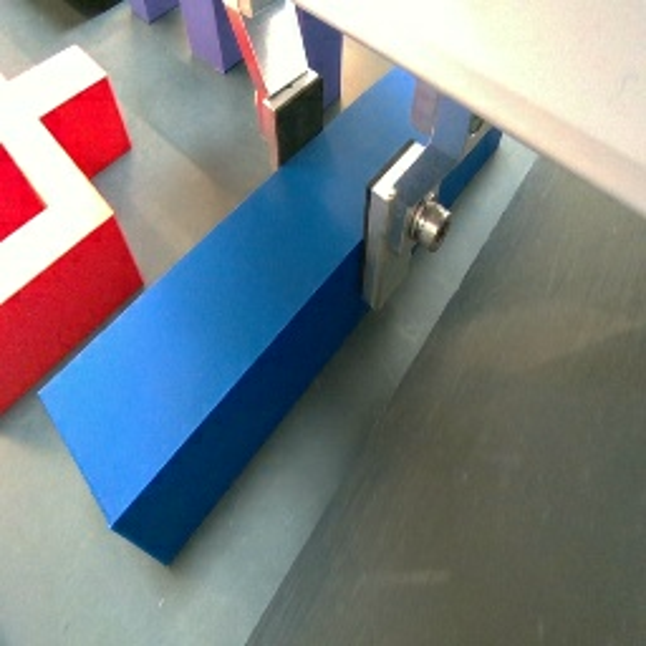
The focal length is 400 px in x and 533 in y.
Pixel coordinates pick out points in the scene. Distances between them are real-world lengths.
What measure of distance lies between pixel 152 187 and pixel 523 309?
0.536ft

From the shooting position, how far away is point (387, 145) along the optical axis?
139 millimetres

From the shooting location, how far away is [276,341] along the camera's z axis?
106 mm

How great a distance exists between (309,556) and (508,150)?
0.171 m

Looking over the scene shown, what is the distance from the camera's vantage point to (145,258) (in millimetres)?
168

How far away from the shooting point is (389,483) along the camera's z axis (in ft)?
0.336

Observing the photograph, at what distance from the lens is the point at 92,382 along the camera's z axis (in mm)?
103

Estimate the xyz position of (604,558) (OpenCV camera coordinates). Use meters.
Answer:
(0.045, 0.027, 0.060)

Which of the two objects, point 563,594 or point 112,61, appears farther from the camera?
point 112,61

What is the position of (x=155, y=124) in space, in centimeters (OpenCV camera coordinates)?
(-8.6, -7.9, 20.9)

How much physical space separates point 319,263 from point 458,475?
0.187 feet

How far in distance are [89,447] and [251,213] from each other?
6.9 cm

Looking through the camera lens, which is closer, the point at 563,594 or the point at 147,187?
the point at 563,594

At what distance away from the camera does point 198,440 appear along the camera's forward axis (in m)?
0.099

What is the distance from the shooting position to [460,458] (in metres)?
0.092

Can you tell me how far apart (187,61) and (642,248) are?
233 millimetres

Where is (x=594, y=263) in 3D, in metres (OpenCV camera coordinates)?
(0.074, -0.012, 0.104)

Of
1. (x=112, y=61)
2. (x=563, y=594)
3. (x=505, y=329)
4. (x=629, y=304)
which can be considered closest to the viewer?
(x=563, y=594)

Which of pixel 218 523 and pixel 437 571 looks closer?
pixel 437 571

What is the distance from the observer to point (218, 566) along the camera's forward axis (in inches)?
4.58

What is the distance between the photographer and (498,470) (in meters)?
0.083

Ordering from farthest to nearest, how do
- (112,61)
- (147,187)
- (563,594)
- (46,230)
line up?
(112,61) → (147,187) → (46,230) → (563,594)
